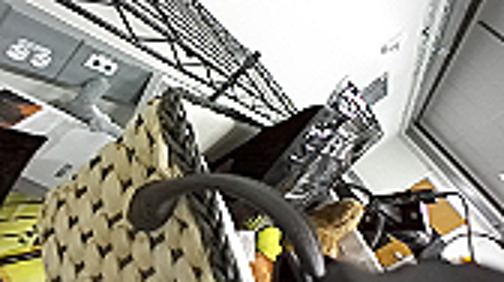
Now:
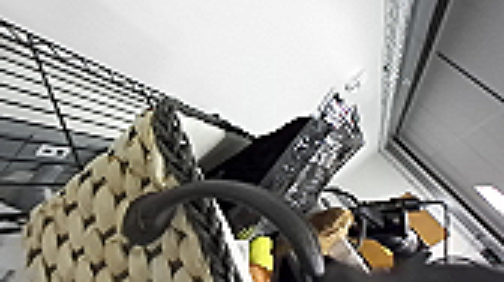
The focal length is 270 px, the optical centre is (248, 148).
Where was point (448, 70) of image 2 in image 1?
[490, 40]
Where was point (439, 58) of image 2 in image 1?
[482, 28]
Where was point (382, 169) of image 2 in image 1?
[400, 153]
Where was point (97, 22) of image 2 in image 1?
out of view
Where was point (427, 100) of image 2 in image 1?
[459, 78]
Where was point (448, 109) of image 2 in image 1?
[482, 87]
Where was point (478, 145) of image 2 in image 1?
out of view
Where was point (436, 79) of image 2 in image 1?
[473, 53]
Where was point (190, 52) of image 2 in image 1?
out of view
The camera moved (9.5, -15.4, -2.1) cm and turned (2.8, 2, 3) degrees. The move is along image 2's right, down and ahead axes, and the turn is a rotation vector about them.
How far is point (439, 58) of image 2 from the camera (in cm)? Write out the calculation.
In image 1: (482, 28)
Lens distortion: small
Corrected for the turn = (482, 28) rotated by (-2.8, -2, -3) degrees = (456, 35)
Parallax in y = 35 − 58 = -23 px
Pixels from centre = 35 − 148 = -113 px
Depth = (focal length × move down − pixels from centre × move ahead) / parallax = (270 × (-15.4) − (-113) × (-2.1)) / (-23) = (-4158 − 237.3) / (-23) = -4395.3 / (-23) = 191.1 cm
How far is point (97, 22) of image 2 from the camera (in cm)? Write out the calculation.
In image 1: out of view, so can't triangulate
Estimated depth ≈ 53.8 cm
